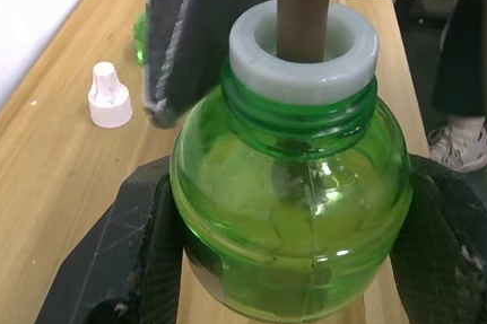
(1) Estimate the green liquid bottle at <289, 199>'s real width, not how big it looks in the image. (in inches) Just the number.
Solution: 1.6
